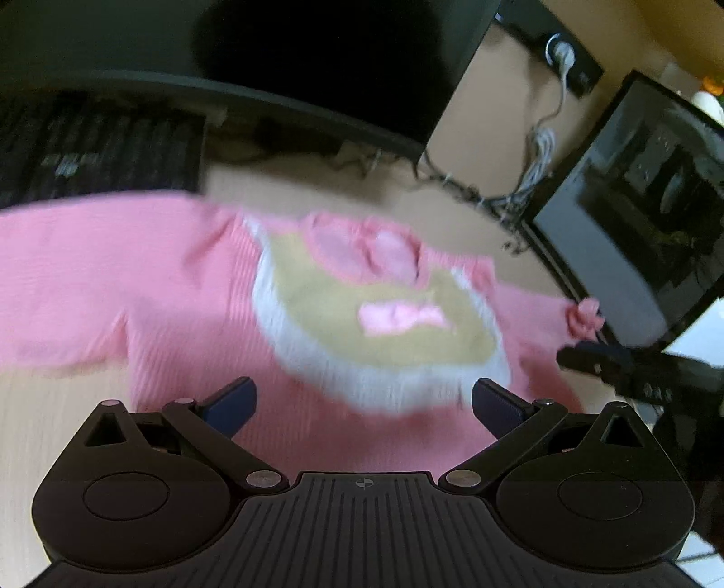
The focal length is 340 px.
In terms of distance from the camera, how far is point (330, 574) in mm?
37

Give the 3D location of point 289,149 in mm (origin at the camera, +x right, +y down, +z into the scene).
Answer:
(-90, -179, 369)

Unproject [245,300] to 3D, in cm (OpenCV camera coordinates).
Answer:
(-6.7, 0.0, 18.4)

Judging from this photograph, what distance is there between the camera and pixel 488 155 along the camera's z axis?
0.516 metres

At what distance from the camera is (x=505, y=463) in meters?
0.064

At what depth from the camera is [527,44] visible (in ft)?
1.186

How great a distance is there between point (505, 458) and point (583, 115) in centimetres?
67.0

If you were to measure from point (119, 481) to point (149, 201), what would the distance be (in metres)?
0.179

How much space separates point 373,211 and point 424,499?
1.122 ft

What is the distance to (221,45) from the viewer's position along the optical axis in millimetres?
159

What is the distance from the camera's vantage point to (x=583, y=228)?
18.33 inches

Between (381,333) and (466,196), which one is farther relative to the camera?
(466,196)

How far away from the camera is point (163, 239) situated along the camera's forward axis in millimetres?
172

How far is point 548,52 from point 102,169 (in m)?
0.568

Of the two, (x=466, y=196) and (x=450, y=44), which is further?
(x=466, y=196)

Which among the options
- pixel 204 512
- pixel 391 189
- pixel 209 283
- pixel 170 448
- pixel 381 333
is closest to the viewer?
pixel 204 512

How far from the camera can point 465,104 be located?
0.435 meters

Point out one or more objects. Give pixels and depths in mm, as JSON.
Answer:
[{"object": "black keyboard", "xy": [94, 149], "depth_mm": 161}, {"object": "dark monitor", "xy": [634, 203], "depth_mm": 382}, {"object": "ruffled sleeve cuff", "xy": [586, 316], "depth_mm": 410}]
